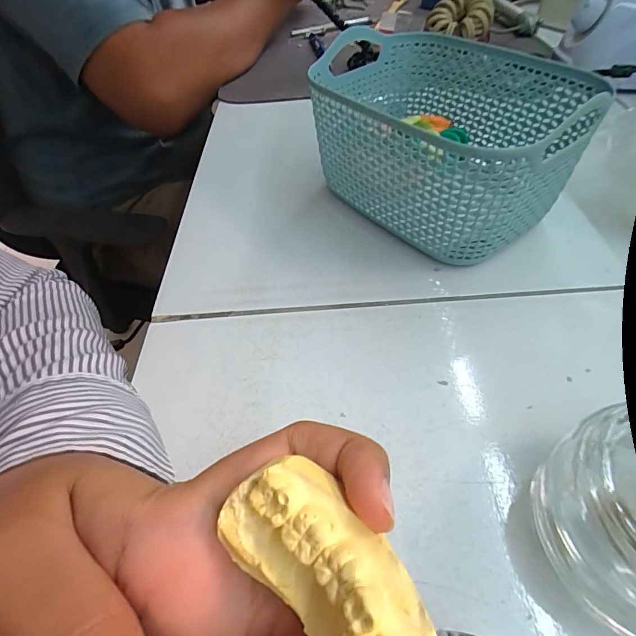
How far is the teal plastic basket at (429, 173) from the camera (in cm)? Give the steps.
Edges: (310, 99), (612, 99)
Actual size ≈ 20.2 cm
Size in pixels = 612 − 310 = 302 px
Focal length ≈ 400 px
Depth = focal length × actual size ÷ size in pixels = 400 × 20.2 ÷ 302 = 26.8 cm
